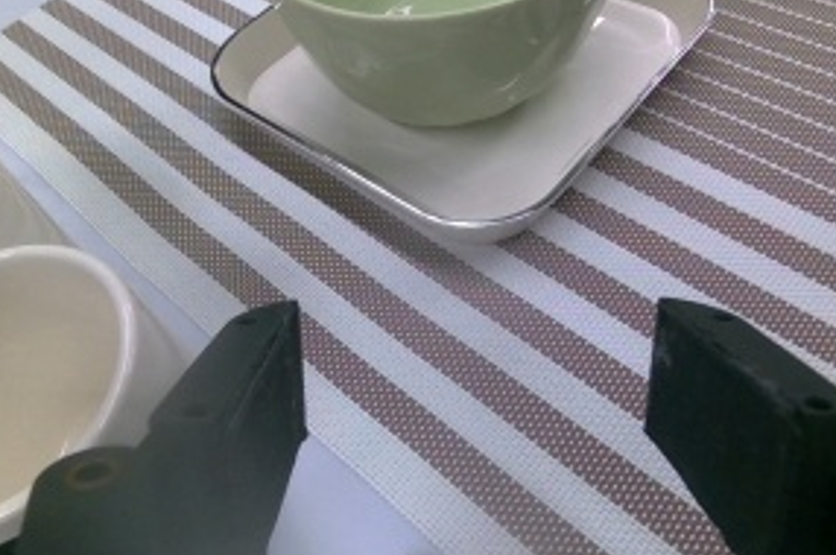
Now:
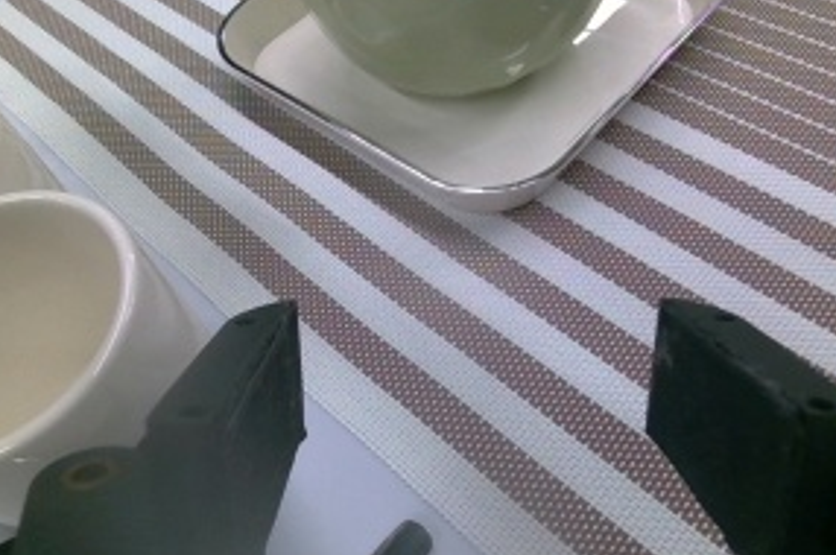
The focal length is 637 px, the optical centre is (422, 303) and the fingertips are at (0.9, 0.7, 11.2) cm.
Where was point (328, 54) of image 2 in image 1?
[321, 84]
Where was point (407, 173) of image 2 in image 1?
[403, 208]
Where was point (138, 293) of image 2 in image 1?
[137, 344]
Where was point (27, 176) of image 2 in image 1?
[26, 226]
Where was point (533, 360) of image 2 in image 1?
[526, 390]
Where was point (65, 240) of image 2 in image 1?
[64, 295]
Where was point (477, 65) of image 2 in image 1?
[470, 98]
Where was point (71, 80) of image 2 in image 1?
[67, 112]
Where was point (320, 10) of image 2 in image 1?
[310, 45]
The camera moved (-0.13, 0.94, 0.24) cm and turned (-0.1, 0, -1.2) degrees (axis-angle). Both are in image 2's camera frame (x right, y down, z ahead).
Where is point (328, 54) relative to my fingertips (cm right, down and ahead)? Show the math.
Same point in image 1: (321, 84)
Lens distortion: small
Corrected for the turn = (321, 84) rotated by (0.1, 0, 1.2) degrees = (326, 81)
Disparity in y = 81 - 54 = 27 px
Pixels from centre = 81 - 303 = -222 px
Depth = (focal length · move down - pixels from centre · move ahead) / disparity = (637 · 0.94 - (-222) · 0.24) / 27 = (598.78 - (-53.28)) / 27 = 652.06 / 27 = 24.2 cm
Right of the camera = (x - centre x) · depth / focal length = (328 - 422) · 24.2 / 637 = -3.6 cm
Down from the camera = (y - centre y) · depth / focal length = (54 - 303) · 24.2 / 637 = -9.5 cm
From the fingertips = (right, down, depth) - fingertips = (-3.6, -9.5, 24.2) - (0.9, 0.7, 11.2) = (-4.5, -10.2, 13.0) cm
If I closed now, would that point be between the fingertips? no
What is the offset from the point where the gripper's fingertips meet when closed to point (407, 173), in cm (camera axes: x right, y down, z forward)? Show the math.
Same point in image 1: (403, 208)
Lens distortion: small
Corrected for the turn = (403, 208) rotated by (0.1, 0, 1.2) degrees = (405, 206)
Disparity in y = 206 - 173 = 33 px
Pixels from centre = 206 - 303 = -97 px
Depth = (focal length · move down - pixels from centre · move ahead) / disparity = (637 · 0.94 - (-97) · 0.24) / 33 = (598.78 - (-23.28)) / 33 = 622.06 / 33 = 18.9 cm
Right of the camera = (x - centre x) · depth / focal length = (407 - 422) · 18.9 / 637 = -0.4 cm
Down from the camera = (y - centre y) · depth / focal length = (173 - 303) · 18.9 / 637 = -3.9 cm
From the fingertips = (right, down, depth) - fingertips = (-0.4, -3.9, 18.9) - (0.9, 0.7, 11.2) = (-1.3, -4.6, 7.7) cm
If I closed now, would that point be between the fingertips? no
